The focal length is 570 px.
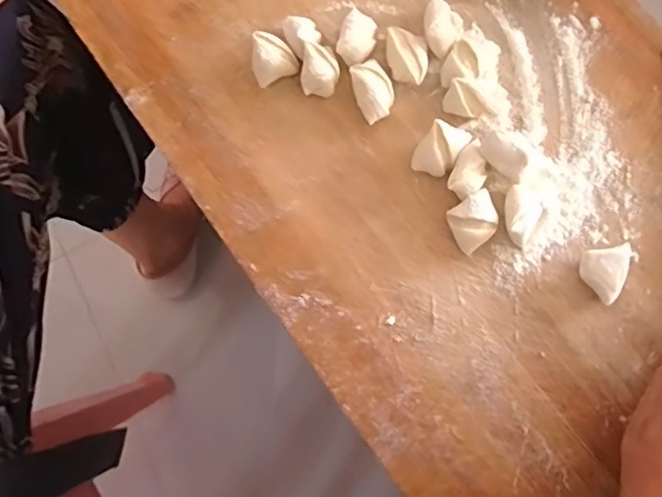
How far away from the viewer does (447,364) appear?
31.5 cm

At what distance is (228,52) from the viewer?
1.199 feet

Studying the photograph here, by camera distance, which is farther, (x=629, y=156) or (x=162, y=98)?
(x=162, y=98)

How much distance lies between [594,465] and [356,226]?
181 millimetres

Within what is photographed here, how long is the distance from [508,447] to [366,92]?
213mm

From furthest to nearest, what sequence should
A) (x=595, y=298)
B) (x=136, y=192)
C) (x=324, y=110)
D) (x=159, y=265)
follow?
(x=159, y=265)
(x=136, y=192)
(x=324, y=110)
(x=595, y=298)

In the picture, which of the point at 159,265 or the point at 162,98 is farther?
the point at 159,265

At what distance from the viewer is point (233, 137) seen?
357 mm

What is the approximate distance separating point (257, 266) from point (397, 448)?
4.92 inches

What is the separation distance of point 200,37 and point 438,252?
0.668ft

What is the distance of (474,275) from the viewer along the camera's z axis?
321 mm

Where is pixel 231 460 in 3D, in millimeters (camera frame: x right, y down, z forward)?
(-118, 262, 779)

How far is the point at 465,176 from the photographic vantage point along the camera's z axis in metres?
0.316

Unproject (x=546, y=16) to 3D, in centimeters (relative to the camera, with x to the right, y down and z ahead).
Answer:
(14.3, -15.4, 34.7)

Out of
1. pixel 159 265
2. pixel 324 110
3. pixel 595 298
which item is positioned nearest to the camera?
pixel 595 298

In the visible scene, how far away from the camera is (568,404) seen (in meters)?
0.304

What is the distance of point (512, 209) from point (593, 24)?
14.7cm

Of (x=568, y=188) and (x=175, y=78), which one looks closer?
(x=568, y=188)

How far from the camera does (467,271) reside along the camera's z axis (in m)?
0.322

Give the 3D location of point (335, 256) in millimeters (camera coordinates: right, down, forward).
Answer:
(4, 4, 332)

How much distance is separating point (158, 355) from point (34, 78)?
46.4 cm

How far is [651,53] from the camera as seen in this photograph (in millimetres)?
335

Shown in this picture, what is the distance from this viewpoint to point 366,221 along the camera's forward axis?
33.4cm
